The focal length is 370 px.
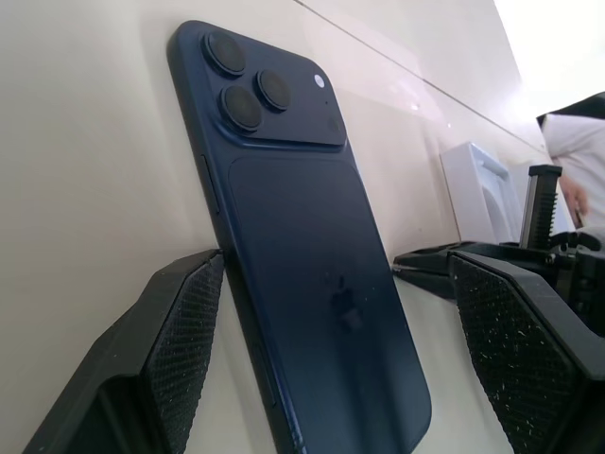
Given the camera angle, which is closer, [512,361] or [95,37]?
[512,361]

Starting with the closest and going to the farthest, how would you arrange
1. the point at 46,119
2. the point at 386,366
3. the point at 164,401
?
the point at 164,401
the point at 46,119
the point at 386,366

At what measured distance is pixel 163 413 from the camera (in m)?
0.062

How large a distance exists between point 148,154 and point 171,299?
5.0 centimetres

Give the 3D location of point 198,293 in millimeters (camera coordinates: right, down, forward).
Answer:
(-23, 14, 80)

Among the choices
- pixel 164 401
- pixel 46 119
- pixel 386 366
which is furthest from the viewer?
pixel 386 366

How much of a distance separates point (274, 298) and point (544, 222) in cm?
15.4

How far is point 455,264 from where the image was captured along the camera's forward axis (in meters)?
0.102

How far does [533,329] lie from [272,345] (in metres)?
0.062

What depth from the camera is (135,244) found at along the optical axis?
9.4 cm

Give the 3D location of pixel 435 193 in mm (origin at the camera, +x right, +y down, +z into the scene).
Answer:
(88, -24, 247)

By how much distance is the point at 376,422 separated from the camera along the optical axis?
12.4 centimetres

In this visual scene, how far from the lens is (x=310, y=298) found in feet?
0.379

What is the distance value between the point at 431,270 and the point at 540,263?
0.185ft

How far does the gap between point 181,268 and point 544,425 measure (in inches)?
2.94

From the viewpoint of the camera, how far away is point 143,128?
0.104 meters

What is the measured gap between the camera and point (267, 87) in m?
0.130

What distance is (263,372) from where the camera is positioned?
0.101 meters

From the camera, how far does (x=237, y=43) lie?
12.7 centimetres

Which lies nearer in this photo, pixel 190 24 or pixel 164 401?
pixel 164 401

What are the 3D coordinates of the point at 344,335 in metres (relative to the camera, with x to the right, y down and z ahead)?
(0.014, 0.035, 0.123)

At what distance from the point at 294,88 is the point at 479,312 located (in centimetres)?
10.6

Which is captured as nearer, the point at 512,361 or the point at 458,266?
the point at 512,361
